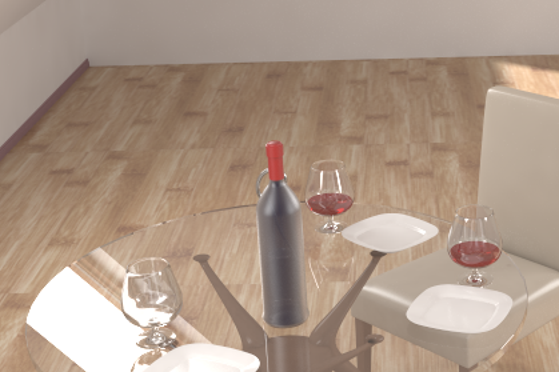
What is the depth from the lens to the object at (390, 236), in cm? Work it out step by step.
Edge pixels: (348, 240), (432, 224)
True span across the view ≈ 22.8 cm
Apparent span = √((432 − 348)² + (240 − 224)²) = 86 px
Focal length ≈ 1180 px
Distance from the camera = focal length × true span / apparent span = 1180 × 22.8 / 86 = 312.8 cm
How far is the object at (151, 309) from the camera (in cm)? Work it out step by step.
Edge pixels: (152, 257), (152, 350)
True span across the view ≈ 20.8 cm
Apparent span = 350 − 257 = 93 px
Distance from the camera = focal length × true span / apparent span = 1180 × 20.8 / 93 = 263.9 cm
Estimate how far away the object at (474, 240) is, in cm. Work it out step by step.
Edge pixels: (474, 204), (474, 286)
True span across the view ≈ 19.9 cm
Apparent span = 286 − 204 = 82 px
Distance from the camera = focal length × true span / apparent span = 1180 × 19.9 / 82 = 286.4 cm
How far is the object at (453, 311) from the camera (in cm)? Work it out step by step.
Edge pixels: (410, 303), (506, 315)
True span across the view ≈ 22.5 cm
Apparent span = √((506 − 410)² + (315 − 303)²) = 97 px
Distance from the camera = focal length × true span / apparent span = 1180 × 22.5 / 97 = 273.7 cm
